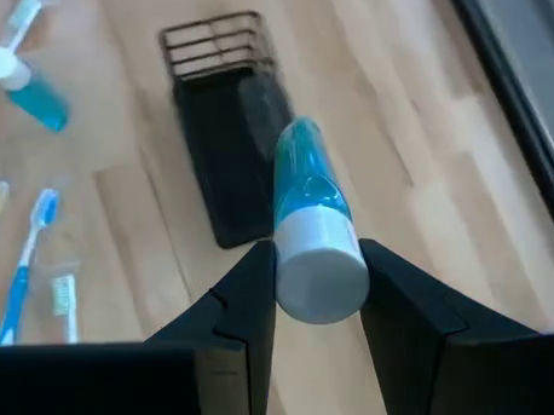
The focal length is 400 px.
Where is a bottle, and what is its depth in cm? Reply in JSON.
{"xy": [310, 226], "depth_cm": 9.8}
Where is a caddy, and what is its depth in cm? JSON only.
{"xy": [223, 132], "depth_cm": 35.9}
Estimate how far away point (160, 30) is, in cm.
37.7
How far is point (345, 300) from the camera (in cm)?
9.3
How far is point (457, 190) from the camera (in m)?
0.395
